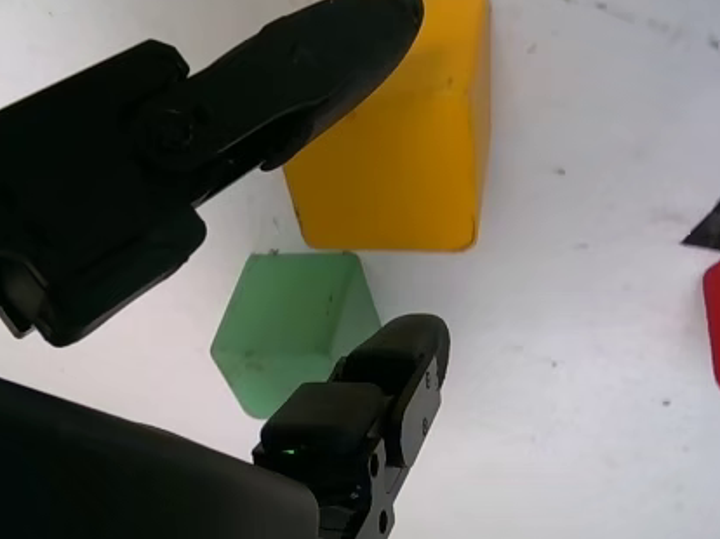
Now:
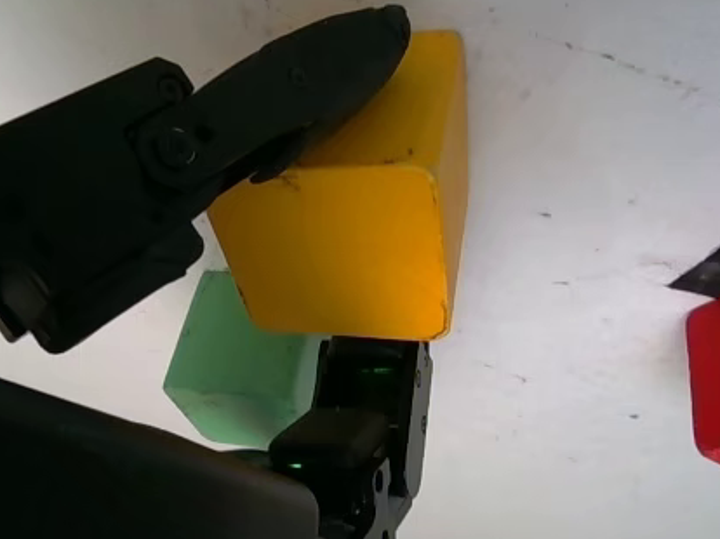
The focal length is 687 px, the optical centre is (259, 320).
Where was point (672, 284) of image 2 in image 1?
[685, 240]
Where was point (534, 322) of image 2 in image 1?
[559, 292]
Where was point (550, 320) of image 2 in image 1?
[573, 289]
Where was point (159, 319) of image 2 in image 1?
[207, 310]
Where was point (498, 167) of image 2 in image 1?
[513, 124]
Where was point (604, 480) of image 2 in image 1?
[643, 483]
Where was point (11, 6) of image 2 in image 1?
out of view
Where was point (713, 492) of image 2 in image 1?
out of view
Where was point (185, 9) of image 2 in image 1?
out of view
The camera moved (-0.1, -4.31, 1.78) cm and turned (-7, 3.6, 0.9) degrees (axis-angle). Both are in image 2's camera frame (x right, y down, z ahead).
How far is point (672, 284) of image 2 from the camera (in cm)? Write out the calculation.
Match in image 1: (685, 240)
Lens distortion: small
With the camera's turn undone = (685, 240) rotated by (7, -3.6, -0.9) degrees = (634, 151)
Parallax in y = 151 − 284 = -133 px
Pixels from centre = 151 − 320 = -169 px
Depth = (focal length × move down − pixels from centre × move ahead) / parallax = (687 × (-4.31) − (-169) × 1.78) / (-133) = (-2960.97 − (-300.82)) / (-133) = -2660.15 / (-133) = 20.0 cm
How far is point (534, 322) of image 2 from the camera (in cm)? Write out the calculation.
Match in image 1: (559, 292)
Lens distortion: small
With the camera's turn undone = (559, 292) rotated by (7, -3.6, -0.9) degrees = (511, 204)
Parallax in y = 204 − 322 = -118 px
Pixels from centre = 204 − 320 = -116 px
Depth = (focal length × move down − pixels from centre × move ahead) / parallax = (687 × (-4.31) − (-116) × 1.78) / (-118) = (-2960.97 − (-206.48)) / (-118) = -2754.49 / (-118) = 23.3 cm
